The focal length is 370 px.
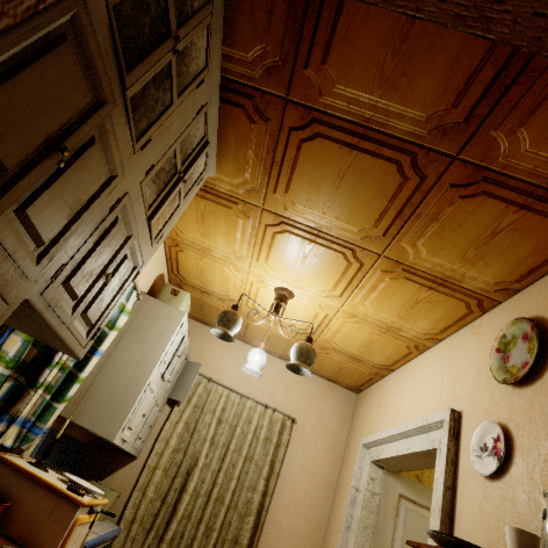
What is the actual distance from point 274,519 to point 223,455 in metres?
0.75

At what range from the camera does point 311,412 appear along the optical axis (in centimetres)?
438

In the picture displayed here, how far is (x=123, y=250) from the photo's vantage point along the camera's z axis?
149cm

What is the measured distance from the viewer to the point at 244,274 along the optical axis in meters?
3.29

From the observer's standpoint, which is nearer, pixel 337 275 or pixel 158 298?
pixel 337 275

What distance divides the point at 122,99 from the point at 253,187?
52.0 inches

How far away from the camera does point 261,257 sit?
297 cm

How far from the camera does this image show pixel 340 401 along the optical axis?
450cm

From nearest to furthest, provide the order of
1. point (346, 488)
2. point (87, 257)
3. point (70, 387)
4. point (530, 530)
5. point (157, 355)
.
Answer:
1. point (87, 257)
2. point (530, 530)
3. point (70, 387)
4. point (157, 355)
5. point (346, 488)

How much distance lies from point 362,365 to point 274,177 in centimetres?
241

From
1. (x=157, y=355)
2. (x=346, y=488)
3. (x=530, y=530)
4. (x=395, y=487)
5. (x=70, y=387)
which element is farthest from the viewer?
(x=346, y=488)

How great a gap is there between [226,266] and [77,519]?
1986mm

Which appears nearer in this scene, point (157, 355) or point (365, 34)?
point (365, 34)

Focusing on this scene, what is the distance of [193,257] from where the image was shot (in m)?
3.37

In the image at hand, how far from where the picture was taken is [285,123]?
6.19 ft

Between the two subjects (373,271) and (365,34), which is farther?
(373,271)

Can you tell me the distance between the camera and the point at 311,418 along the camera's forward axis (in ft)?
14.3

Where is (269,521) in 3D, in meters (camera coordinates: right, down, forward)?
(-0.06, 2.38, 3.81)

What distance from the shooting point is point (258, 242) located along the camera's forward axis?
2820 millimetres

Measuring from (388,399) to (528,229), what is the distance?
2175mm

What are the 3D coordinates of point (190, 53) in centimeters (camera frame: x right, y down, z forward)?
(-33, -87, 137)

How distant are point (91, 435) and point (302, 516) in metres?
2.22

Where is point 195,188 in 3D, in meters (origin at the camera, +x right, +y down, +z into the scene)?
(-0.45, -0.49, 2.06)
